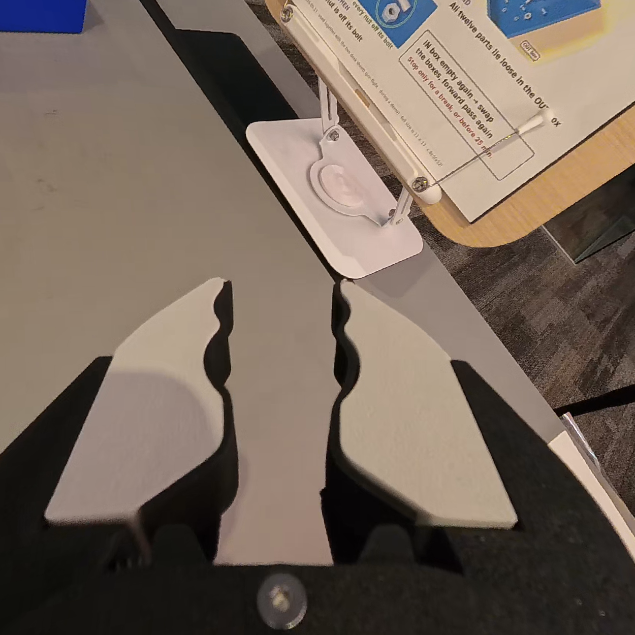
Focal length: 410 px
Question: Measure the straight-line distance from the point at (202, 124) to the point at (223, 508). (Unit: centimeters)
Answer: 45.7

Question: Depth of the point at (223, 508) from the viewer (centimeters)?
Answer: 7.5

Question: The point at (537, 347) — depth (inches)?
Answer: 75.2

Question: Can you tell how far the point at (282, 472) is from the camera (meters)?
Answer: 0.312

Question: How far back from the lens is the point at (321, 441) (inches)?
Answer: 13.4

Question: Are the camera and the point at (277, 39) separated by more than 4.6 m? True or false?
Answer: false

